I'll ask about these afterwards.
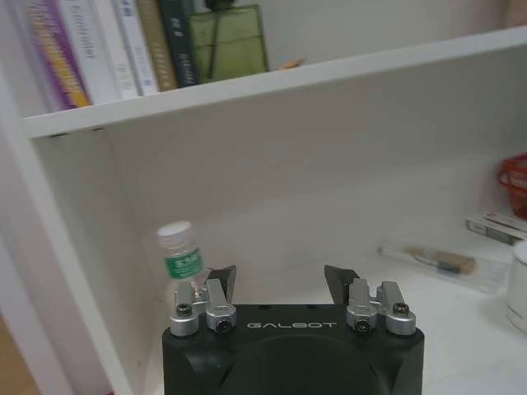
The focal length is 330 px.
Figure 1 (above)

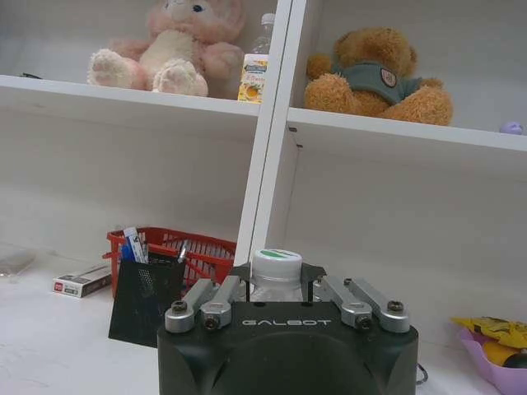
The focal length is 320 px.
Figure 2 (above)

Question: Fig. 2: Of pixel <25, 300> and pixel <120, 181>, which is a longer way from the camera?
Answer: Pixel <120, 181>

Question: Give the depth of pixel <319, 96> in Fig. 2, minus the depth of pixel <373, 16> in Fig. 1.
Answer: -12.4 centimetres

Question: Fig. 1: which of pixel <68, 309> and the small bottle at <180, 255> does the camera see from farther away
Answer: Pixel <68, 309>

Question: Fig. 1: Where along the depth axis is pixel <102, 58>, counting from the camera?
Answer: 33.0 centimetres

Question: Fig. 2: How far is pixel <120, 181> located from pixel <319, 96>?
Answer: 50.6 centimetres

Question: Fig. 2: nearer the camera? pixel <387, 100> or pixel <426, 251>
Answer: Pixel <387, 100>

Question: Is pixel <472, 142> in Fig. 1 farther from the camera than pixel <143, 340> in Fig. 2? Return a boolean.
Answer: True

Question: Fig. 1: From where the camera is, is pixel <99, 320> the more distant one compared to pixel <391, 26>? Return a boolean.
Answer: False

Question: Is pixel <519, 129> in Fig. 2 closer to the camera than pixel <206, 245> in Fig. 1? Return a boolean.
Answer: True

